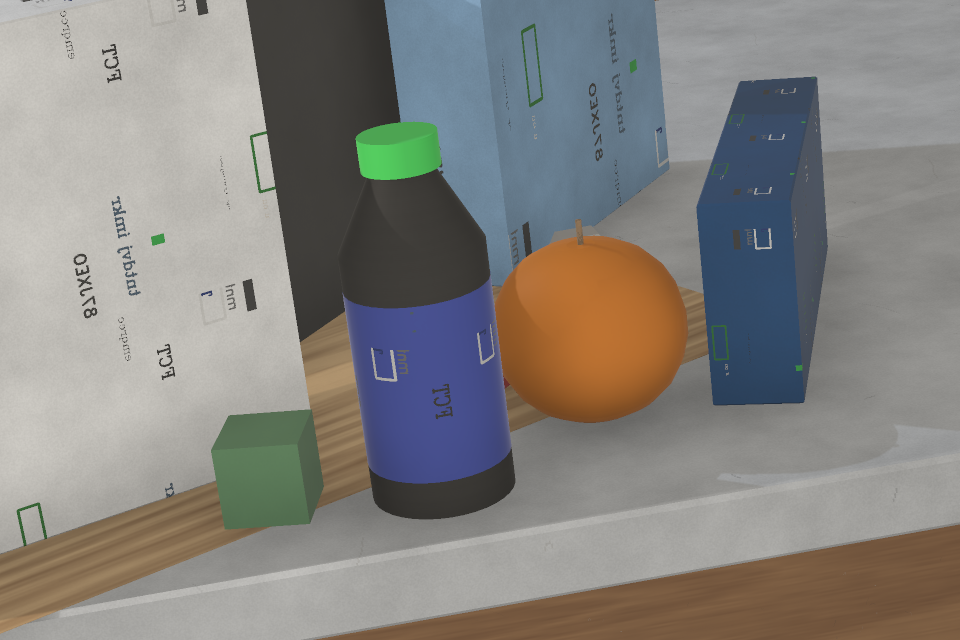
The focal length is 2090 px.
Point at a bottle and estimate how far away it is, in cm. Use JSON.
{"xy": [423, 334], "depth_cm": 75.7}
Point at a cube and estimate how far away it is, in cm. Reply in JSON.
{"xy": [268, 469], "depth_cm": 78.5}
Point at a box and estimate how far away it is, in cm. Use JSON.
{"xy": [764, 243], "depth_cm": 82.3}
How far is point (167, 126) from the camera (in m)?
0.791
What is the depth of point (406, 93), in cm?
100.6
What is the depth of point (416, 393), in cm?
76.5
